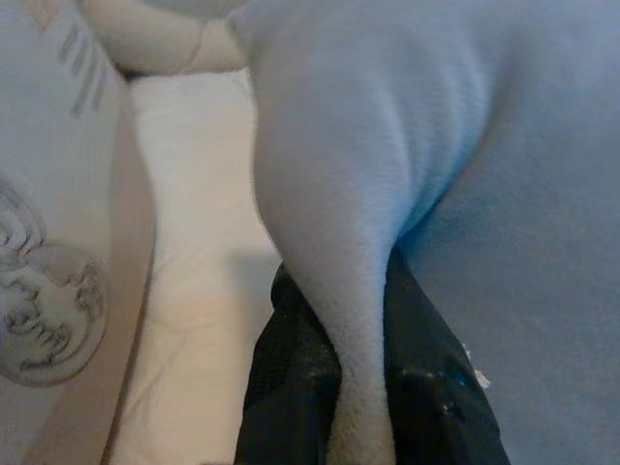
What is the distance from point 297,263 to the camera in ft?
0.221

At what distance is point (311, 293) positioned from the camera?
65mm

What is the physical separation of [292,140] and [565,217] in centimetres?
6.7

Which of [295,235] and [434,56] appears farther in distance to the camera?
[434,56]

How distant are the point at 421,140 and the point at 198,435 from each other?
11.40 inches

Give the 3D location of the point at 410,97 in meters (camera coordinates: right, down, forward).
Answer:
(0.020, -0.029, 0.083)

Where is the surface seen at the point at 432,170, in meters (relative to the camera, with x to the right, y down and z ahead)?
(0.026, -0.013, 0.086)

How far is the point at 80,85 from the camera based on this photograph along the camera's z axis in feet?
1.049

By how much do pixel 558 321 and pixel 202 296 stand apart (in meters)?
0.358

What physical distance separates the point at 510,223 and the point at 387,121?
4.1cm

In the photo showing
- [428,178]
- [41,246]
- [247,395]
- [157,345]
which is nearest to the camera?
[247,395]

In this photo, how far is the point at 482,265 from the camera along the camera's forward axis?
3.81 inches

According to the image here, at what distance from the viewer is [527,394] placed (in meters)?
0.086

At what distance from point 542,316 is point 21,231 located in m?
0.217

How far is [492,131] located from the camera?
93mm

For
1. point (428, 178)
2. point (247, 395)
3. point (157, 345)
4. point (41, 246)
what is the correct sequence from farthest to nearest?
point (157, 345)
point (41, 246)
point (428, 178)
point (247, 395)

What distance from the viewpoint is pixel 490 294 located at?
0.315ft

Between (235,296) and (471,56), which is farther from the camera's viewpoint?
(235,296)

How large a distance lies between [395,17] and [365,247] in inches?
2.31

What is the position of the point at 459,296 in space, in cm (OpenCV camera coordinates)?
(3.6, 1.6, 9.7)

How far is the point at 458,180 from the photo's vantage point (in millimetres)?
94

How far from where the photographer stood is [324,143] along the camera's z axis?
7.4 centimetres
